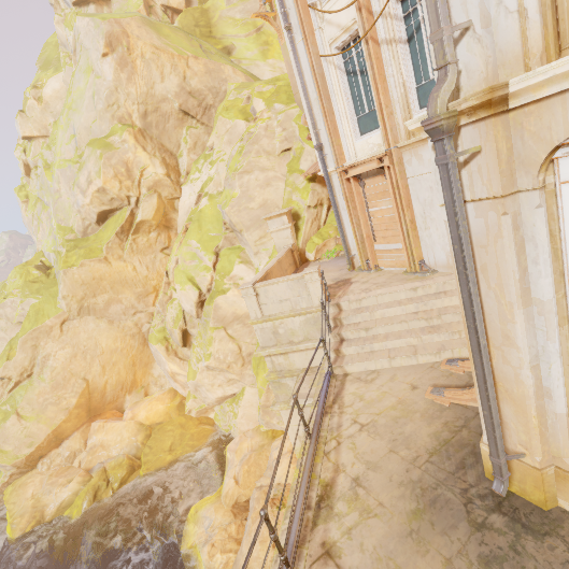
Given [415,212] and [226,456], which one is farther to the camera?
[226,456]

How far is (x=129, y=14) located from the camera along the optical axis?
19.0 meters

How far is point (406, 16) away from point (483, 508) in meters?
10.2

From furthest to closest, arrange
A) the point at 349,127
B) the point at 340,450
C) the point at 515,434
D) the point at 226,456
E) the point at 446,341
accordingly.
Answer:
the point at 226,456 → the point at 349,127 → the point at 446,341 → the point at 340,450 → the point at 515,434

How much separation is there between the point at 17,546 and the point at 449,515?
77.0 feet

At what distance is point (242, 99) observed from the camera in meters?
19.2

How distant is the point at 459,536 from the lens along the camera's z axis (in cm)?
416

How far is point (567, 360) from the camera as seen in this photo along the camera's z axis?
3593 millimetres

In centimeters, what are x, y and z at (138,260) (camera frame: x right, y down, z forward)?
(-913, -146, 2127)

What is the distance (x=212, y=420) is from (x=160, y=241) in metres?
12.0

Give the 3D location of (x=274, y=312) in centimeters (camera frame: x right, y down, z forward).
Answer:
(-31, 87, 1065)

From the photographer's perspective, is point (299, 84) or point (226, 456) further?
point (226, 456)

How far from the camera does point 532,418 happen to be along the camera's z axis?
3.91 meters

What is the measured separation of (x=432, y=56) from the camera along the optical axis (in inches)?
136

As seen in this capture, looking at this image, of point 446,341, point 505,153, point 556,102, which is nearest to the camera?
point 556,102

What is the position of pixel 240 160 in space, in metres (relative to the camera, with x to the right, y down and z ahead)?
(-2.22, -6.15, 17.19)

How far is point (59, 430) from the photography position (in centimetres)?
2060

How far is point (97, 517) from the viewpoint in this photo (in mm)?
17922

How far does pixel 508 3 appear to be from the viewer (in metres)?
2.92

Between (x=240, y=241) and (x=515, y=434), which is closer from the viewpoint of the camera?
(x=515, y=434)

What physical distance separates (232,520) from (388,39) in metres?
17.3

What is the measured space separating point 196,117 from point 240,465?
1927 centimetres

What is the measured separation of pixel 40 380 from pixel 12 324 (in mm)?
4158
